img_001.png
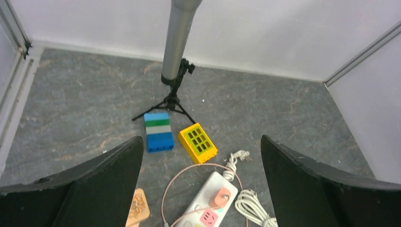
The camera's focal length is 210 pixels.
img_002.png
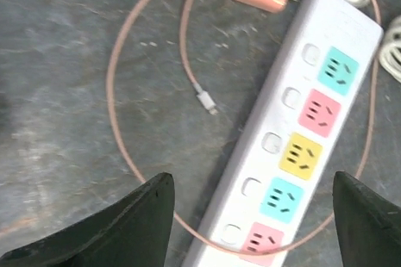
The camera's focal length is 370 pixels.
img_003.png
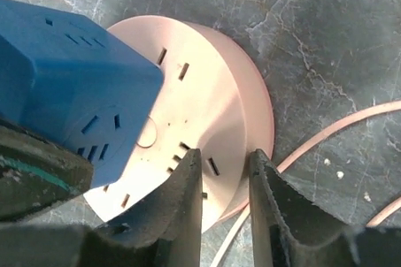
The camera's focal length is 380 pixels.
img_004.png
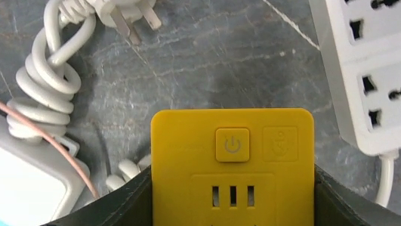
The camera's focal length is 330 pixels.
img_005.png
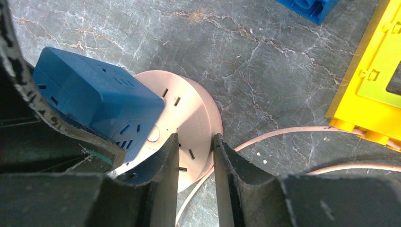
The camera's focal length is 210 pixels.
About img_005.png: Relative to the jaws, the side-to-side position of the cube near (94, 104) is 5 cm left.
